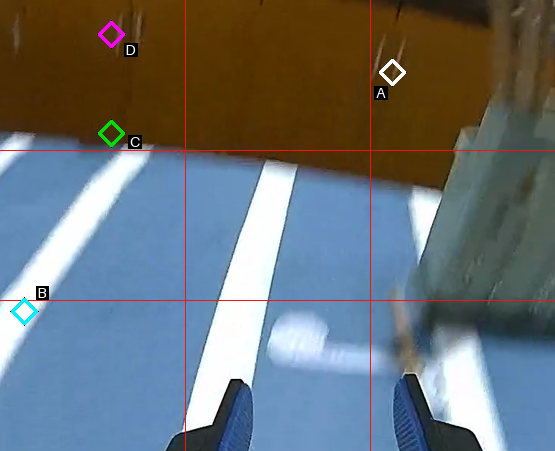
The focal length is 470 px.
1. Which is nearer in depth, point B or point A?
point B
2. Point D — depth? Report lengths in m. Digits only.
1.26
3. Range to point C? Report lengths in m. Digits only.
1.44
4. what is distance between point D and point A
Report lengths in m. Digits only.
0.83
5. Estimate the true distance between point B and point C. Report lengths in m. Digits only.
1.31
